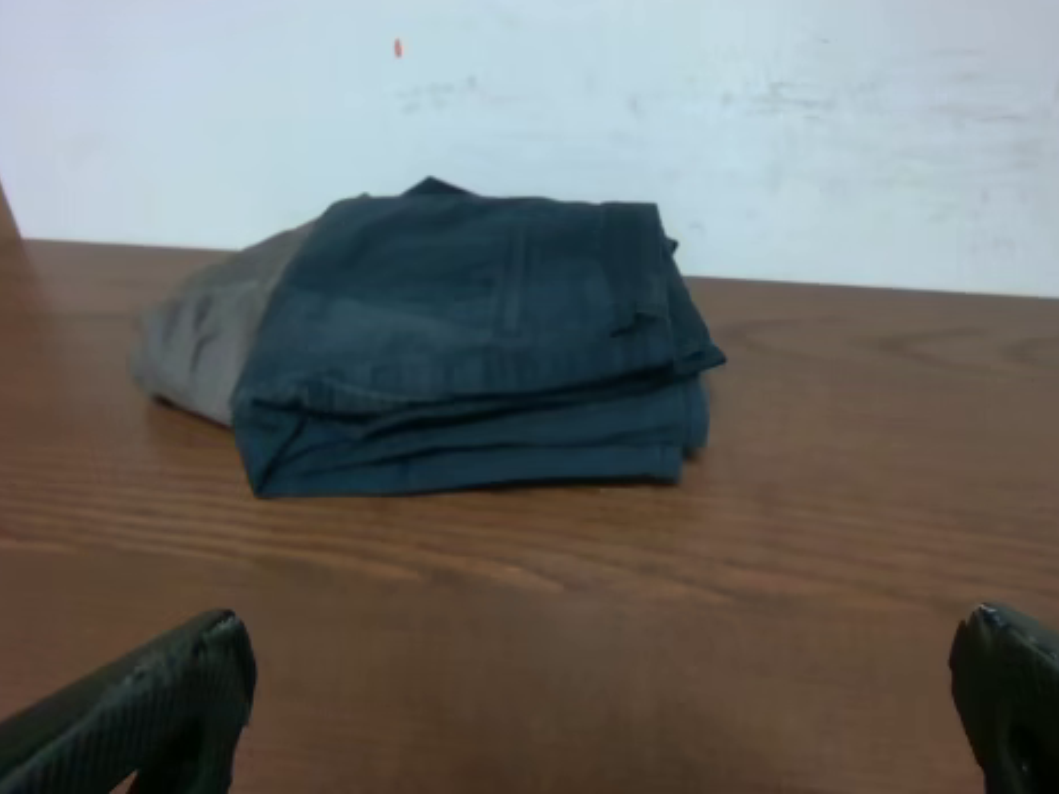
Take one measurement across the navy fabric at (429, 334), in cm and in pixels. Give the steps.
True size ≈ 24.0 cm
Opposite edges: (257, 339), (704, 328)
Size in pixels = sqrt((704 - 257)^2 + (339 - 328)^2) = 447 px
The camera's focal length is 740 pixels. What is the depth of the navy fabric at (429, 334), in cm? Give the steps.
Distance = focal length * true size / size in pixels = 740 * 24.0 / 447 = 39.7 cm
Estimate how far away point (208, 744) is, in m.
0.087
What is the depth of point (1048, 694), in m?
0.074
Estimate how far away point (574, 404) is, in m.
0.379
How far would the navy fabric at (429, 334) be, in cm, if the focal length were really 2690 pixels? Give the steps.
Distance = focal length * true size / size in pixels = 2690 * 24.0 / 447 = 144.4 cm
